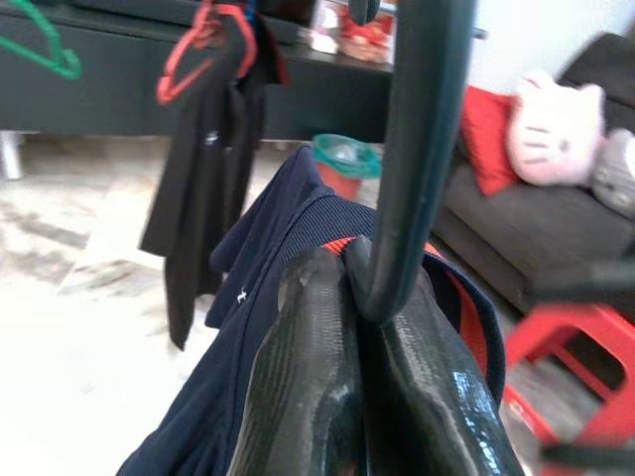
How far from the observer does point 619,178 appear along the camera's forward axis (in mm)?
1260

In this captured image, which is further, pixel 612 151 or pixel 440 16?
pixel 612 151

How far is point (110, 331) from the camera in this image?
94.3 cm

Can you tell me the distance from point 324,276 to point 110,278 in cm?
114.8

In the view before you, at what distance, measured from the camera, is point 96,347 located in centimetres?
90.4

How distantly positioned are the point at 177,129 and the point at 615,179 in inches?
51.96

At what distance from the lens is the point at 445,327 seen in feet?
0.209

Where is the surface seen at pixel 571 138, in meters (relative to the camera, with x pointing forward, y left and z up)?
(1.235, -0.769, 0.309)

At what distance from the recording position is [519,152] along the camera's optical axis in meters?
1.234

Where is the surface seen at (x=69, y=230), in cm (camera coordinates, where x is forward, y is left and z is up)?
(115.4, 73.9, 2.1)

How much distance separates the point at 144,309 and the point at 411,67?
3.589 feet

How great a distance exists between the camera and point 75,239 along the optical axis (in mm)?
1135

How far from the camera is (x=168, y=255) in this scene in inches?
28.96

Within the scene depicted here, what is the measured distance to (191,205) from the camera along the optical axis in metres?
0.723

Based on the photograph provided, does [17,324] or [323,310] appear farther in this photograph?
[17,324]

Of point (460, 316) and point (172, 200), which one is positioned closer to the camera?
point (460, 316)

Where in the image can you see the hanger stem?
[417,149]

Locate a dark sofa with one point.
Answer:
[536,227]

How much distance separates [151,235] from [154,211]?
0.160 feet
